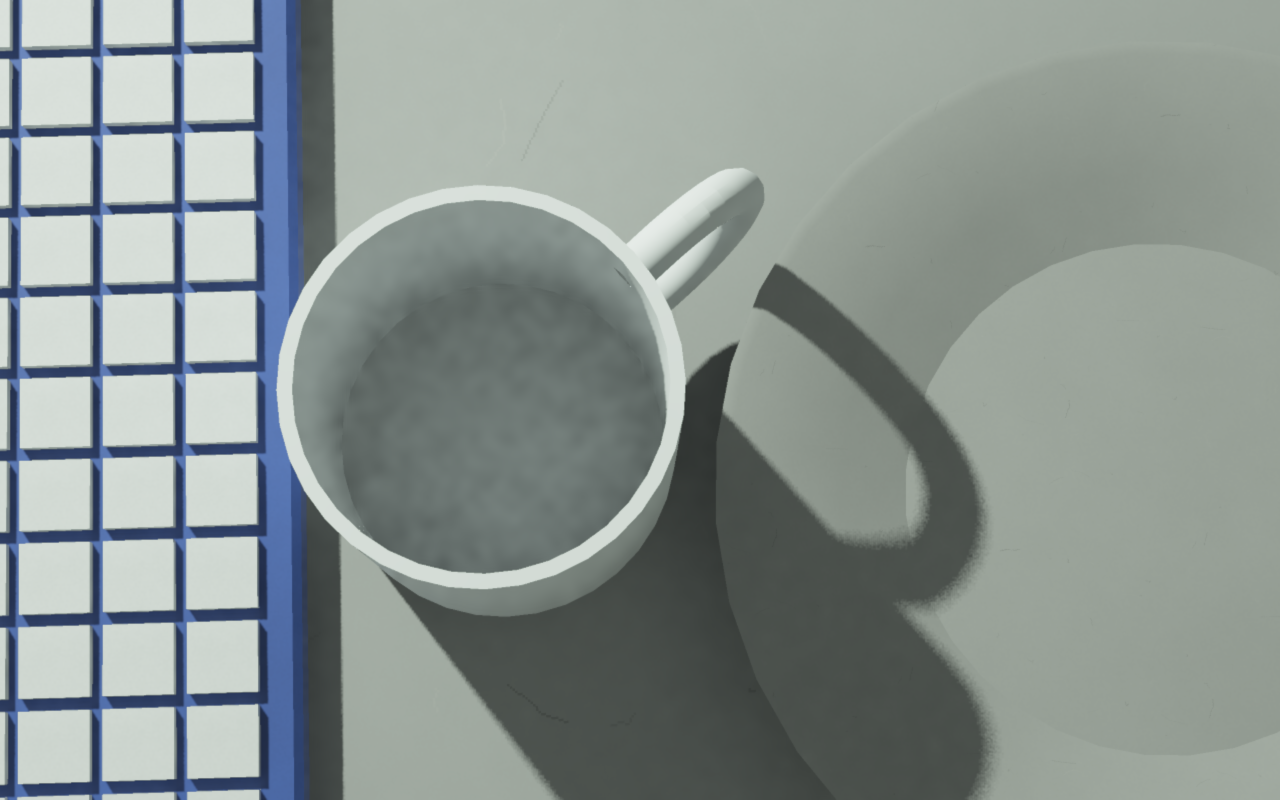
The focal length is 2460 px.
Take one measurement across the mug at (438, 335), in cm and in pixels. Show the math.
Physical size ≈ 8.0 cm
Edges: (302, 291), (682, 416)
Size in pixels = √((682 − 302)² + (416 − 291)²) = 400 px
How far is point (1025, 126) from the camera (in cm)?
57.7
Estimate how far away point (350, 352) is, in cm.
55.7
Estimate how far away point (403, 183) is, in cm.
59.0
